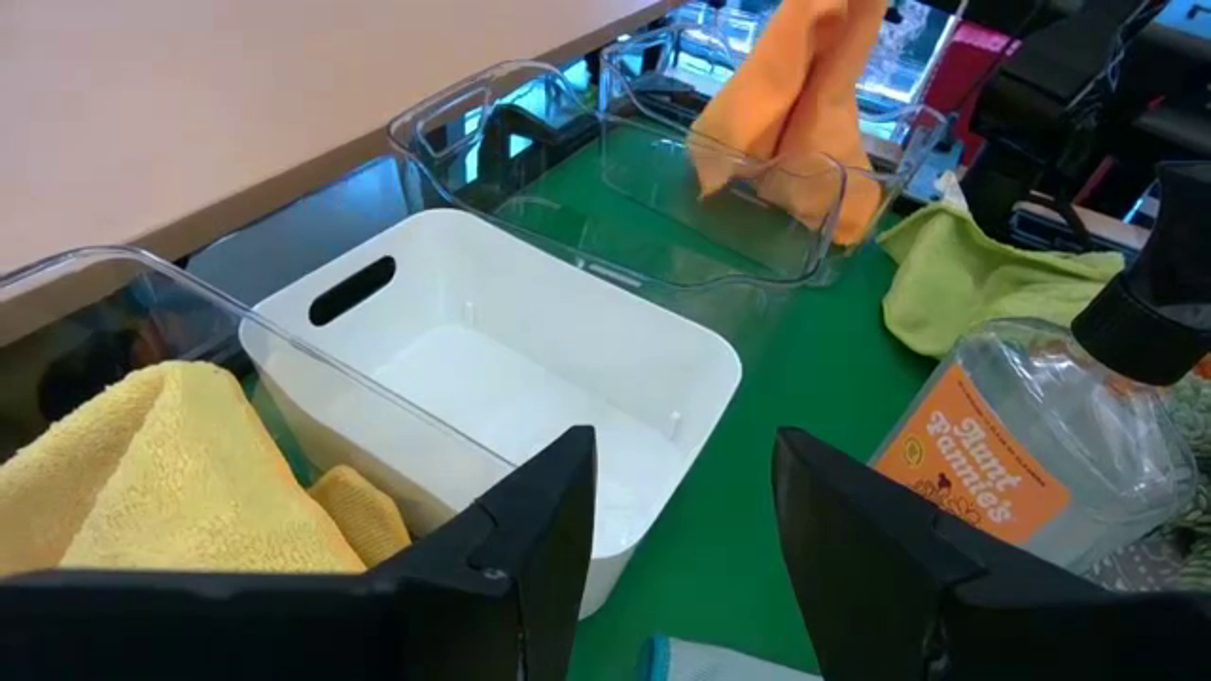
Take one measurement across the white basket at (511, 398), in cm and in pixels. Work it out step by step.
Real size: about 21.5 cm
Edge pixels: (287, 284), (674, 489)
Size in the image = sqrt((674 - 287)^2 + (489 - 284)^2) = 438 px
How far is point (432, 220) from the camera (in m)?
0.34
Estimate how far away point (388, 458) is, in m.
0.25
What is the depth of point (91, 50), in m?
0.53
